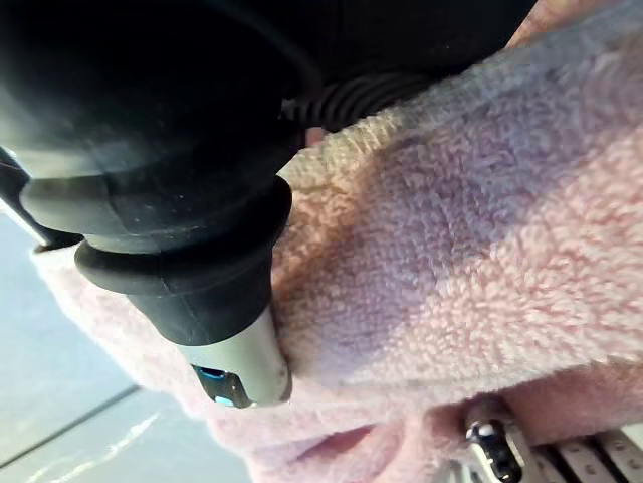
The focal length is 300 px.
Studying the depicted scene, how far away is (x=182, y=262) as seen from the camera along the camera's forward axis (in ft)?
0.182

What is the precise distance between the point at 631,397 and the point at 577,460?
0.041m

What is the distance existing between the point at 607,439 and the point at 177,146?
0.656 feet

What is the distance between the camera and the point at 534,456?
14.0cm

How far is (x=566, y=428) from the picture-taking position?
5.43 inches

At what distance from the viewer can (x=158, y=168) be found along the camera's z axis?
44 millimetres

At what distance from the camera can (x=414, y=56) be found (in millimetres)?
68

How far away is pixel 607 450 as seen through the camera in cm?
12.9

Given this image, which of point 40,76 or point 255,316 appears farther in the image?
point 255,316

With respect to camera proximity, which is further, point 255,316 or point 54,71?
point 255,316

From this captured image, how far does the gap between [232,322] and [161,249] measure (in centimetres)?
2.3

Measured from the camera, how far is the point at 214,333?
0.229ft

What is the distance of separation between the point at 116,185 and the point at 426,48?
68mm

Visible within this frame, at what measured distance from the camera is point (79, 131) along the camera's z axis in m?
0.041

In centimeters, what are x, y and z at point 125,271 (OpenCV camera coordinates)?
(-3.5, 0.3, 5.7)

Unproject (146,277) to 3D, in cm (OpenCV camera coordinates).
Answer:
(-3.1, 0.4, 5.6)

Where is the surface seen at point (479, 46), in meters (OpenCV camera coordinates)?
(0.038, -0.047, 0.068)

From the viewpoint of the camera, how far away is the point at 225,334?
0.232 ft

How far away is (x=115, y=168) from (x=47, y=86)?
1.2cm

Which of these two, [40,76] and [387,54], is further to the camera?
[387,54]
